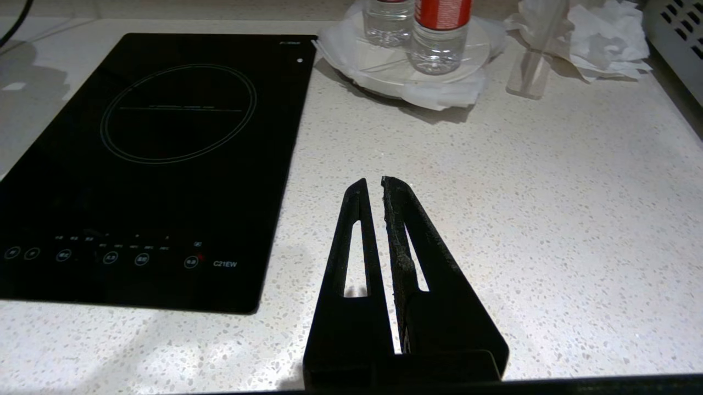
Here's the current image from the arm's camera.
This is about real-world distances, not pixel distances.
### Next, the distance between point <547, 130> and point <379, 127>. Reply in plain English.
The vector from point <547, 130> to point <379, 127> has a length of 19.8 centimetres.

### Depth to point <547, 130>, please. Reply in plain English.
Point <547, 130> is at a depth of 41.8 centimetres.

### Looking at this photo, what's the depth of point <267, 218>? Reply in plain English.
Point <267, 218> has a depth from the camera of 34.7 centimetres.

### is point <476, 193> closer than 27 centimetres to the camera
no

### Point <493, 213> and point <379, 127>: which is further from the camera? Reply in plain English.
Of the pair point <493, 213> and point <379, 127>, the one farther out is point <379, 127>.

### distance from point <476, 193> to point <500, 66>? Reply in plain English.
As the crow flies, point <476, 193> to point <500, 66> is 23.4 centimetres.

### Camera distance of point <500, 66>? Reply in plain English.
The distance from the camera to point <500, 66> is 49.2 centimetres.

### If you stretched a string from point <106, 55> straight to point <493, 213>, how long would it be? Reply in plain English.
The direct distance between point <106, 55> and point <493, 213> works out to 58.2 centimetres.

